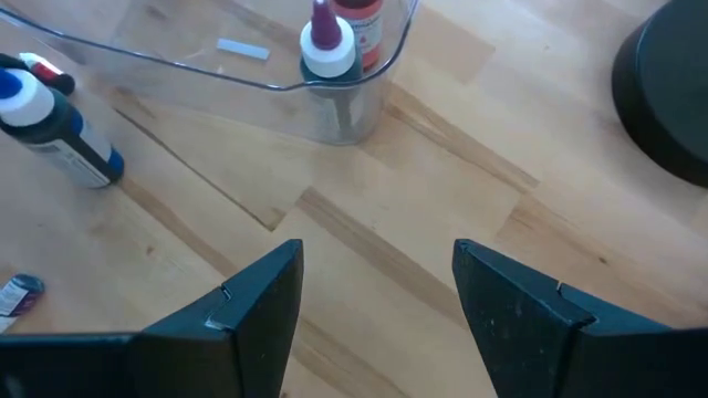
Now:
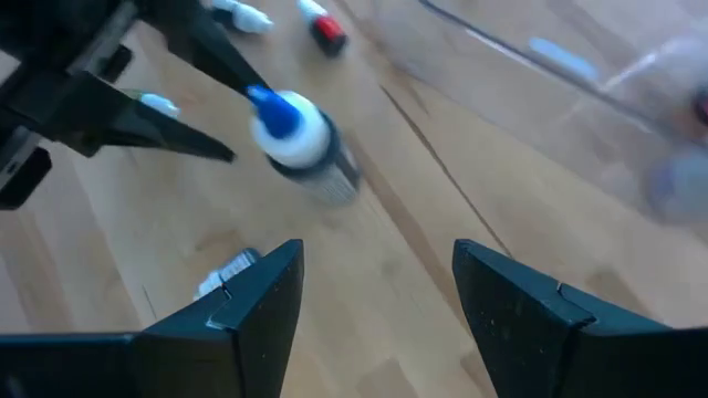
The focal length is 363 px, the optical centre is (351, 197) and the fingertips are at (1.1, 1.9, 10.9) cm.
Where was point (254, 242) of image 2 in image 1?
[26, 266]
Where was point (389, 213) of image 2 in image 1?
[141, 205]
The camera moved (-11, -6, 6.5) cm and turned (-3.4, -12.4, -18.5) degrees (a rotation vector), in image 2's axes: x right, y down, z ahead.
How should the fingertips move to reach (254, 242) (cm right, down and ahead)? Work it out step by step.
In image 1: (26, 266)
Lens distortion: small
With the camera's turn undone = (26, 266) rotated by (3.4, 12.4, 18.5) degrees = (145, 157)
Disparity in x = 145 − 254 = -109 px
Pixels from centre = 145 − 351 = -206 px
Depth = (focal length × move right − pixels from centre × move ahead) / disparity = (363 × (-11) − (-206) × 6.5) / (-109) = (-3993 − (-1339)) / (-109) = -2654 / (-109) = 24.3 cm
Right of the camera = (x − centre x) × depth / focal length = (254 − 351) × 24.3 / 363 = -6.5 cm
Down from the camera = (y − centre y) × depth / focal length = (242 − 197) × 24.3 / 363 = 3.0 cm
Offset = (right, down, depth) − fingertips = (-6.5, 3.0, 24.3) − (1.1, 1.9, 10.9) = (-7.6, 1.1, 13.4) cm
Is that point where the fingertips would close? no
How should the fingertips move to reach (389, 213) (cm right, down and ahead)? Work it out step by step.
In image 1: (141, 205)
Lens distortion: small
With the camera's turn undone = (141, 205) rotated by (3.4, 12.4, 18.5) degrees = (244, 135)
Disparity in x = 244 − 389 = -145 px
Pixels from centre = 244 − 351 = -107 px
Depth = (focal length × move right − pixels from centre × move ahead) / disparity = (363 × (-11) − (-107) × 6.5) / (-145) = (-3993 − (-695.5)) / (-145) = -3297.5 / (-145) = 22.7 cm
Right of the camera = (x − centre x) × depth / focal length = (389 − 351) × 22.7 / 363 = 2.4 cm
Down from the camera = (y − centre y) × depth / focal length = (213 − 197) × 22.7 / 363 = 1.0 cm
Offset = (right, down, depth) − fingertips = (2.4, 1.0, 22.7) − (1.1, 1.9, 10.9) = (1.3, -0.9, 11.8) cm
Is that point where the fingertips would close? no
